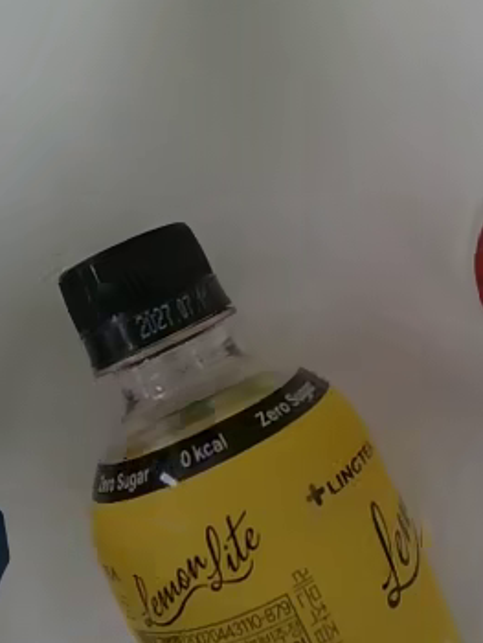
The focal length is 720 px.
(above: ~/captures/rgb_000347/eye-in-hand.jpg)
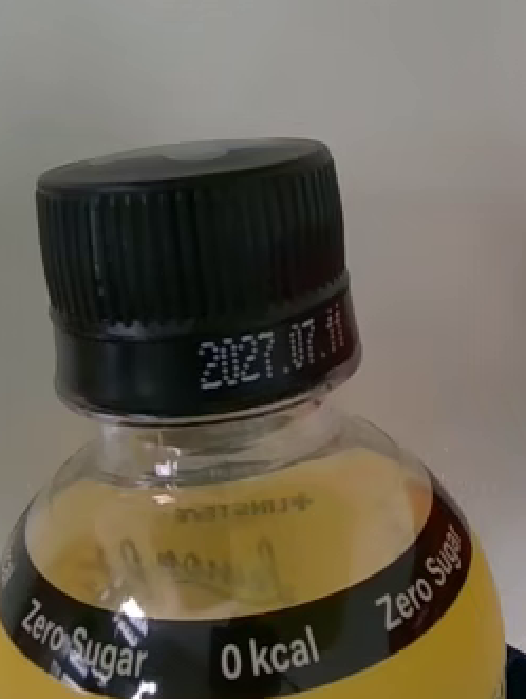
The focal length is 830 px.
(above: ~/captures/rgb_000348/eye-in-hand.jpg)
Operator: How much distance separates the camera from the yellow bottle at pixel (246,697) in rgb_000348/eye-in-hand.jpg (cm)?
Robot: 7.7
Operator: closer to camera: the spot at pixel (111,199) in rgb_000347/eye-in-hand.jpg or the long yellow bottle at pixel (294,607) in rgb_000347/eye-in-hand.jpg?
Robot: long yellow bottle at pixel (294,607) in rgb_000347/eye-in-hand.jpg
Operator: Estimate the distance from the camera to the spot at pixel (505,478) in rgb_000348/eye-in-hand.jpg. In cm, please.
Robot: 14.9
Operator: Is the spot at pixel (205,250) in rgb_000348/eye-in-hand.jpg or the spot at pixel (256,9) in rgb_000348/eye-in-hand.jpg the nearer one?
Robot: spot at pixel (205,250) in rgb_000348/eye-in-hand.jpg
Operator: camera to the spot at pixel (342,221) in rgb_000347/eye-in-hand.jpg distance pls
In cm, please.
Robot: 19.3
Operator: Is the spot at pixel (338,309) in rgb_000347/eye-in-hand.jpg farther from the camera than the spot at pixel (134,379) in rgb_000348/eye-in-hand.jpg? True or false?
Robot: true
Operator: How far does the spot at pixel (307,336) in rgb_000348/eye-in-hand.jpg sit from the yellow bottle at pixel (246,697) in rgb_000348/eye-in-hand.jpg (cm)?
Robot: 3.6
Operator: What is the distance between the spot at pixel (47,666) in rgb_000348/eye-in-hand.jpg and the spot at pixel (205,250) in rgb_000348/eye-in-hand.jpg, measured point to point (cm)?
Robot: 4.5
